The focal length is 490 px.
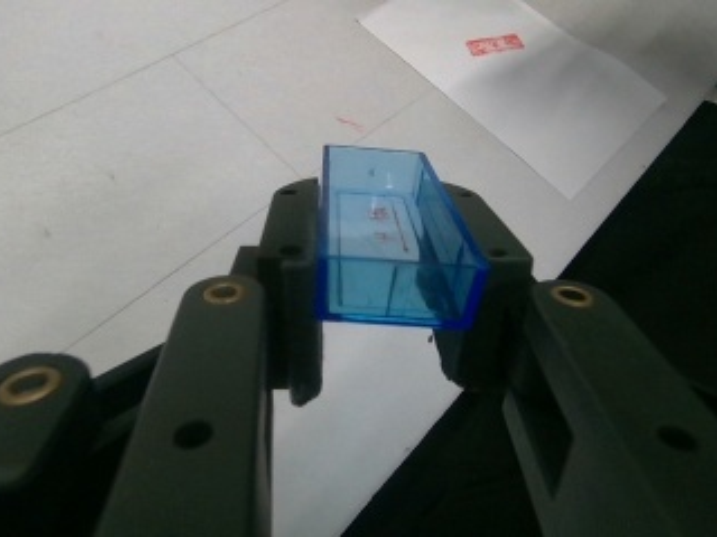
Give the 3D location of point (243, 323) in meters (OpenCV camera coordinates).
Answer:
(-0.017, 0.008, 0.072)

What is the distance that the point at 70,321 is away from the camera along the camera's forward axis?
16.6 centimetres

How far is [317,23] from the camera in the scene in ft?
0.851

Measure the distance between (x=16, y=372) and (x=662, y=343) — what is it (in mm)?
255

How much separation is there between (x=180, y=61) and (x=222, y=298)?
0.193 meters

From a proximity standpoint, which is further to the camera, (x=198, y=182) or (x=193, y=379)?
(x=198, y=182)

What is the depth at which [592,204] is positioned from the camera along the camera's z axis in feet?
0.809

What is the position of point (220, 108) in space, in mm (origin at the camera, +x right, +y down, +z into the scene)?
(-64, -74, 221)

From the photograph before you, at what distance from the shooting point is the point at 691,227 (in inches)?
10.66

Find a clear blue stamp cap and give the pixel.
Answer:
(397, 236)

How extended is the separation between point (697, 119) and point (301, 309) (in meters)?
0.356

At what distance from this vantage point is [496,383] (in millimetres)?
96

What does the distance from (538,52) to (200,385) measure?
297 millimetres

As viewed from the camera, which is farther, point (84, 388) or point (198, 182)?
point (198, 182)

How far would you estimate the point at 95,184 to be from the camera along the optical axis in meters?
0.191

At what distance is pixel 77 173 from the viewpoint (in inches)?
7.52

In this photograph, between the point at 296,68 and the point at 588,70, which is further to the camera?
the point at 588,70

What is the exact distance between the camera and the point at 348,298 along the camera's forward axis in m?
0.087
